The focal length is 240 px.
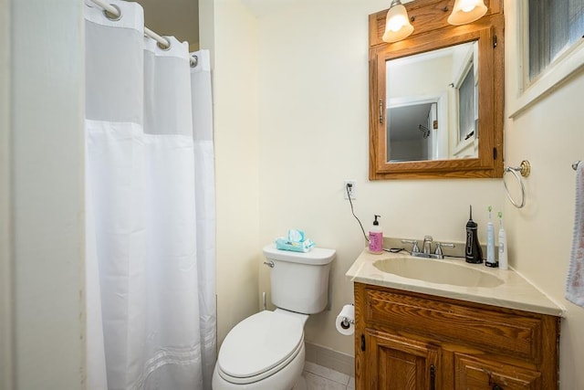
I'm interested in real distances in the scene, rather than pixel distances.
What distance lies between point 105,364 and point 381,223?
141 centimetres

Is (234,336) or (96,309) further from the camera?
(234,336)

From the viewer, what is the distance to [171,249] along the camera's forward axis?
1.18m

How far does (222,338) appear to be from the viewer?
1435 millimetres

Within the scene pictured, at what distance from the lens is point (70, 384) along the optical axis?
0.34 m

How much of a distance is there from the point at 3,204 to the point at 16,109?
11 cm

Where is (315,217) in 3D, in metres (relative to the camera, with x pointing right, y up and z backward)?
(0.15, -0.15, -1.59)

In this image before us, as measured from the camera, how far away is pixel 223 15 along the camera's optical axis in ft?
4.77

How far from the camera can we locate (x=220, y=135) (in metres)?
1.46

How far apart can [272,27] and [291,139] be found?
0.82 m

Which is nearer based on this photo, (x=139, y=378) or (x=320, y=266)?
(x=139, y=378)

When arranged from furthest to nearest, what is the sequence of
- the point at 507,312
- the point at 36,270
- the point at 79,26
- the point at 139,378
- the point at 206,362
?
the point at 206,362 > the point at 139,378 > the point at 507,312 > the point at 79,26 > the point at 36,270

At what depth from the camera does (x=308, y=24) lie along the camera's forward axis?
1.60m

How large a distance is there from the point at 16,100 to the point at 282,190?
4.74 ft

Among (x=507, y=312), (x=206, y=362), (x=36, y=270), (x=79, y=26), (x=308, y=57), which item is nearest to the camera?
(x=36, y=270)

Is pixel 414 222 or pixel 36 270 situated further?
pixel 414 222

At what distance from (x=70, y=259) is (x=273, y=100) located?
1.59m

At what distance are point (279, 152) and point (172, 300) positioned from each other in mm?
1089

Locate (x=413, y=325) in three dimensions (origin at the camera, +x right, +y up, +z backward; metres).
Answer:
(0.47, -0.50, -0.93)

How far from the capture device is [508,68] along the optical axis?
111 centimetres

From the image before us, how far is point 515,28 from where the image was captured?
103 centimetres

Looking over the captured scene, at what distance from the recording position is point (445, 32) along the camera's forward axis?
127cm

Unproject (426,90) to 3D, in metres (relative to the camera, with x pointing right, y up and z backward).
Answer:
(0.74, 0.58, -1.33)
